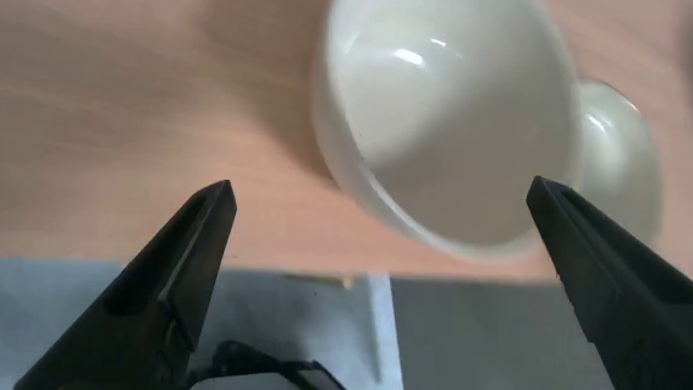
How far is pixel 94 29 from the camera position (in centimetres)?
16.9

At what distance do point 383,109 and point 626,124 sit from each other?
0.236m

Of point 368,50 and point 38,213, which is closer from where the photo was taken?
point 38,213

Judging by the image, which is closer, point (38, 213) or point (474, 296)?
point (38, 213)

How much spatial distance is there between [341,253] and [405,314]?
79.6 centimetres

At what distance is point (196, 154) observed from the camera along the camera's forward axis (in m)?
0.180

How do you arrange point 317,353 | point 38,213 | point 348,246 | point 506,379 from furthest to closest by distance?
point 317,353 > point 506,379 > point 348,246 > point 38,213

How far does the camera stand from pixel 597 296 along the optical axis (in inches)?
3.69

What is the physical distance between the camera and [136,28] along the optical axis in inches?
6.95

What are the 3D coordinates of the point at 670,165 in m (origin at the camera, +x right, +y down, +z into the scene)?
(0.345, -0.031, 0.412)

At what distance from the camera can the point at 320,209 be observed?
204 millimetres

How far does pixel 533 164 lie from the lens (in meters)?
0.212

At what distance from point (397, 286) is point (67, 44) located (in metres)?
0.901

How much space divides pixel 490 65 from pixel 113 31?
186 millimetres

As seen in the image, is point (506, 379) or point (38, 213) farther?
point (506, 379)

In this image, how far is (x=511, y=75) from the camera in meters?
0.220

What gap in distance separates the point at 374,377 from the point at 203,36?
42.48 inches

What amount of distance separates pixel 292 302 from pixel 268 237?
2.754 feet

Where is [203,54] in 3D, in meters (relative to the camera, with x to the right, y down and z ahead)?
(-0.067, -0.066, 0.189)

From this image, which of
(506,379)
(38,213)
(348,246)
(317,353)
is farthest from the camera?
(317,353)

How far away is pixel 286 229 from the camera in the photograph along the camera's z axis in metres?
0.194

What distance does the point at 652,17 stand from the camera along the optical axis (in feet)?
1.476

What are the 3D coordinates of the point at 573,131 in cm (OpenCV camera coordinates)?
(12.0, -3.4, 20.7)
